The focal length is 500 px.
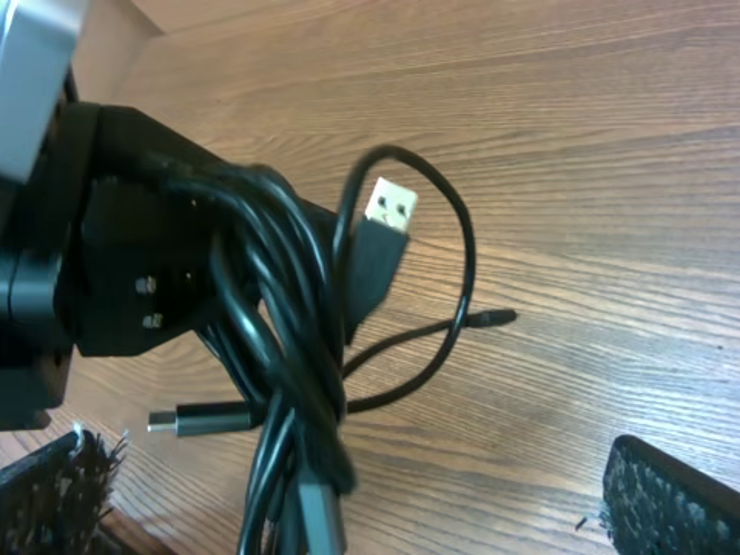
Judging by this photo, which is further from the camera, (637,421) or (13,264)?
(637,421)

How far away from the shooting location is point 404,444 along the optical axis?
40.1 centimetres

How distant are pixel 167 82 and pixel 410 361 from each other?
0.725m

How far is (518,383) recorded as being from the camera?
1.237 ft

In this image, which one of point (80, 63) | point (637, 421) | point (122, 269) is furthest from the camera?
point (80, 63)

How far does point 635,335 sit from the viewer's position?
35.2 centimetres

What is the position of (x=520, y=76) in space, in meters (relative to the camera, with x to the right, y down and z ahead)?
(0.149, -0.199, 0.494)

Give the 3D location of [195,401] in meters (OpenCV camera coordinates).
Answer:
(-0.192, 0.136, 0.544)

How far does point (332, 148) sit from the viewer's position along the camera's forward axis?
23.03 inches

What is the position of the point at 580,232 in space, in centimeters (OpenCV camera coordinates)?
(16.8, -3.6, 40.1)

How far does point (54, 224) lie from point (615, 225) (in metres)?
0.381

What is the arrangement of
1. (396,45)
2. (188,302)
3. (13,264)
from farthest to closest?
(396,45) > (188,302) > (13,264)

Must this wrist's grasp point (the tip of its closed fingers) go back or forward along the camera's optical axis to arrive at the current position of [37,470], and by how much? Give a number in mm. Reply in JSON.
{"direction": "back", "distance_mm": 21}

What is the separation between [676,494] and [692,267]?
13.05 inches

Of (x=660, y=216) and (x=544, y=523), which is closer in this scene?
(x=544, y=523)

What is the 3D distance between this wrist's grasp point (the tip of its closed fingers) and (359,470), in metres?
0.339

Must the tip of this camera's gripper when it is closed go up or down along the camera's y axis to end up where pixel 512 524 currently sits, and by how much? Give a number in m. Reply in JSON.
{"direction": "down", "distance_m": 0.134}

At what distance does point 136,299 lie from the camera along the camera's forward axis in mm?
141

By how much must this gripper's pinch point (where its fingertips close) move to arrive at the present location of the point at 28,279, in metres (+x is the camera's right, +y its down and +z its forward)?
(-0.074, -0.034, 0.013)

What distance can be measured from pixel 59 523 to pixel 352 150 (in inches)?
20.63

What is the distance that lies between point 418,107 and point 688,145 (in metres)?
0.264

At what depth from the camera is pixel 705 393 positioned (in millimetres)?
319

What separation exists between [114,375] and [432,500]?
17.40 inches

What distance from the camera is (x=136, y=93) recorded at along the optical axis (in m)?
0.921

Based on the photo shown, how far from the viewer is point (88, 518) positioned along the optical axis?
85 millimetres

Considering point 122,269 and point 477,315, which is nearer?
point 122,269

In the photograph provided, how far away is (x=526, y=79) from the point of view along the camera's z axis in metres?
0.489
